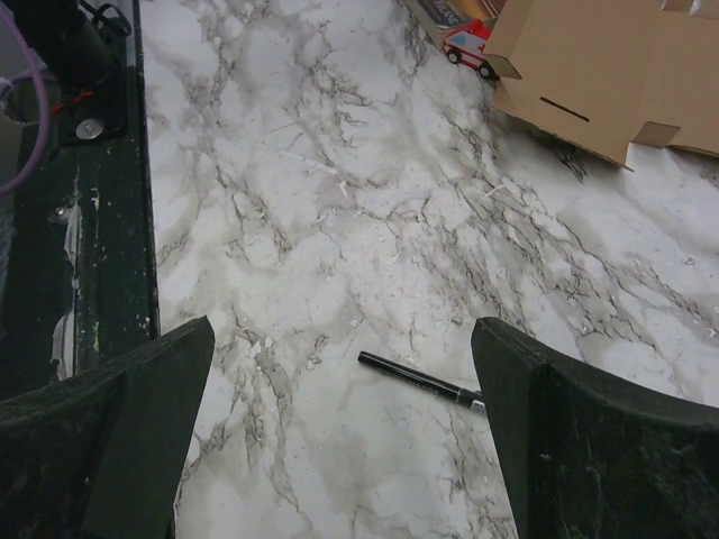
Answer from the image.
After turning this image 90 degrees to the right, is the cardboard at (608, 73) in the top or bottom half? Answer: bottom
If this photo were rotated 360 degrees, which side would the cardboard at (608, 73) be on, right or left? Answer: right
